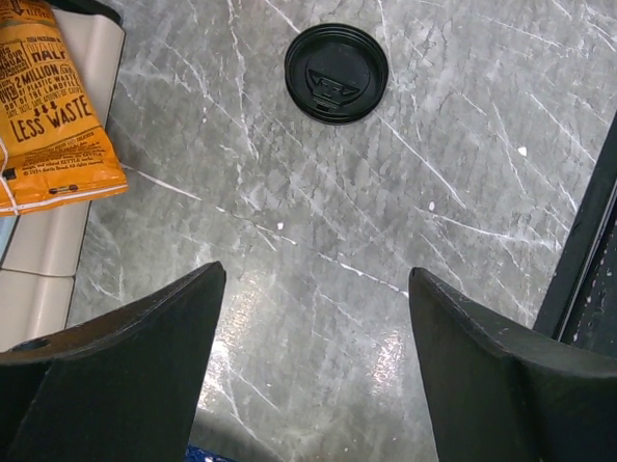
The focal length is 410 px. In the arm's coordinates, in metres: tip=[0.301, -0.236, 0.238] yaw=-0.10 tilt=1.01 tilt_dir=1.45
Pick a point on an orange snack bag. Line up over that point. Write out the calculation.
Orange snack bag: pixel (51, 110)
Spot straight below the gripper: (315, 277)
Offset right in the image ≈ -0.209 m
Offset up in the image ≈ 0.126 m
Image right, in the arm's axes = (cos(yaw), sin(yaw)) = (cos(-0.10), sin(-0.10)) = (0.995, -0.100)
Image up, in the arm's axes = (-sin(yaw), cos(yaw)) = (0.100, 0.995)
Move = offset right × image right + offset up × image up = -0.209 × (0.995, -0.100) + 0.126 × (0.100, 0.995) = (-0.195, 0.146) m
New position = tip + move = (0.301, -0.236) + (-0.195, 0.146) = (0.106, -0.090) m
Length of the move = √((-0.195)² + 0.146²) = 0.244 m
Already lined up (within 0.02 m)? 0.244 ≥ 0.02, so no
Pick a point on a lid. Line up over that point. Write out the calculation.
Lid: pixel (336, 73)
Spot straight below the gripper: (315, 277)
Offset right in the image ≈ 0.015 m
Offset up in the image ≈ 0.184 m
Image right, in the arm's axes = (cos(yaw), sin(yaw)) = (cos(-0.10), sin(-0.10)) = (0.995, -0.100)
Image up, in the arm's axes = (-sin(yaw), cos(yaw)) = (0.100, 0.995)
Move = offset right × image right + offset up × image up = 0.015 × (0.995, -0.100) + 0.184 × (0.100, 0.995) = (0.033, 0.182) m
New position = tip + move = (0.301, -0.236) + (0.033, 0.182) = (0.334, -0.054) m
Length of the move = √(0.033² + 0.182²) = 0.185 m
Already lined up (within 0.02 m)? 0.185 ≥ 0.02, so no
